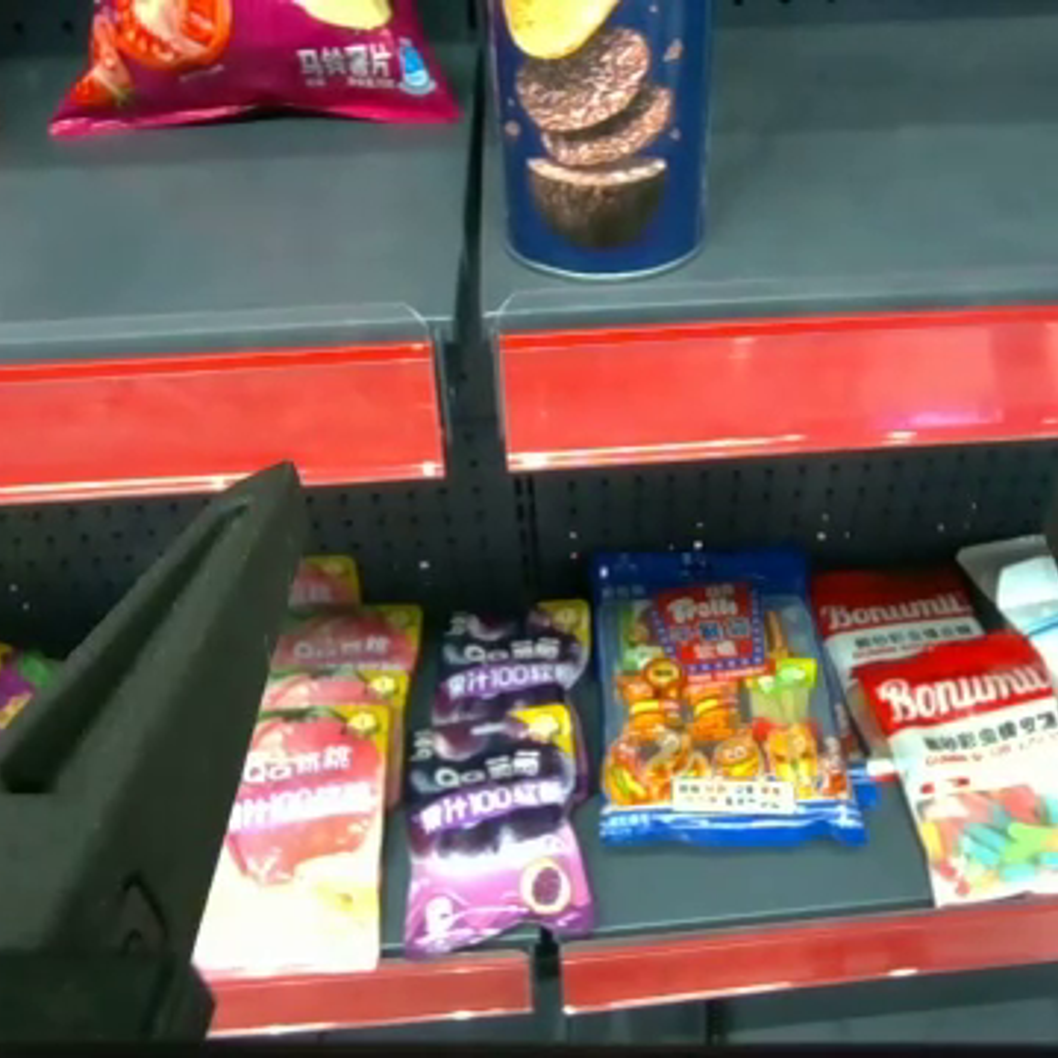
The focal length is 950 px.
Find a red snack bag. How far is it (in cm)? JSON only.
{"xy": [195, 60], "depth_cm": 38.3}
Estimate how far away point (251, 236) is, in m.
0.32
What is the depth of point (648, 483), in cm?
70.9
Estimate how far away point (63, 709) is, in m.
0.08
